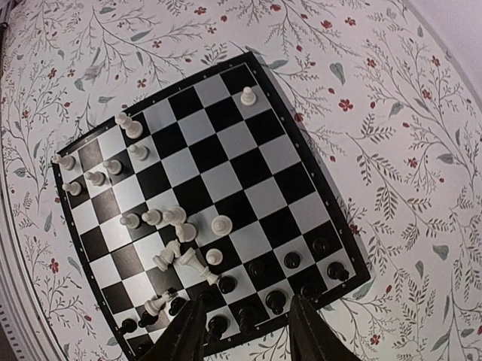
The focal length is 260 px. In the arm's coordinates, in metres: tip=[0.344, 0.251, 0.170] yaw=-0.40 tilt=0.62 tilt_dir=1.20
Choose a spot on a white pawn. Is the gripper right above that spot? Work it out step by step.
White pawn: pixel (65, 162)
Going straight down, the gripper lands at: (248, 260)
Error right in the image ≈ -0.207 m
Error up in the image ≈ 0.102 m
Image right, in the arm's axes = (cos(yaw), sin(yaw)) = (cos(-0.40), sin(-0.40)) = (0.921, -0.389)
Image up, in the arm's axes = (-sin(yaw), cos(yaw)) = (0.389, 0.921)
Move = error right * image right + error up * image up = -0.207 * (0.921, -0.389) + 0.102 * (0.389, 0.921) = (-0.151, 0.174) m
Goal = tip + move = (0.344, 0.251) + (-0.151, 0.174) = (0.193, 0.425) m
Distance to move = sqrt((-0.151)^2 + 0.174^2) = 0.230 m
Lined up (within 0.02 m)? 0.230 >= 0.02, so no
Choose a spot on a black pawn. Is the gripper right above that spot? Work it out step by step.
Black pawn: pixel (227, 285)
Going straight down, the gripper lands at: (248, 260)
Error right in the image ≈ -0.020 m
Error up in the image ≈ -0.024 m
Image right, in the arm's axes = (cos(yaw), sin(yaw)) = (cos(-0.40), sin(-0.40)) = (0.921, -0.389)
Image up, in the arm's axes = (-sin(yaw), cos(yaw)) = (0.389, 0.921)
Move = error right * image right + error up * image up = -0.020 * (0.921, -0.389) + (-0.024) * (0.389, 0.921) = (-0.028, -0.014) m
Goal = tip + move = (0.344, 0.251) + (-0.028, -0.014) = (0.316, 0.237) m
Distance to move = sqrt((-0.028)^2 + (-0.014)^2) = 0.031 m
Lined up (within 0.02 m)? 0.031 >= 0.02, so no
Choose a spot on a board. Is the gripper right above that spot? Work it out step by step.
Board: pixel (228, 158)
Going straight down, the gripper lands at: (248, 260)
Error right in the image ≈ -0.017 m
Error up in the image ≈ 0.099 m
Image right, in the arm's axes = (cos(yaw), sin(yaw)) = (cos(-0.40), sin(-0.40)) = (0.921, -0.389)
Image up, in the arm's axes = (-sin(yaw), cos(yaw)) = (0.389, 0.921)
Move = error right * image right + error up * image up = -0.017 * (0.921, -0.389) + 0.099 * (0.389, 0.921) = (0.023, 0.098) m
Goal = tip + move = (0.344, 0.251) + (0.023, 0.098) = (0.367, 0.349) m
Distance to move = sqrt(0.023^2 + 0.098^2) = 0.101 m
Lined up (within 0.02 m)? 0.101 >= 0.02, so no
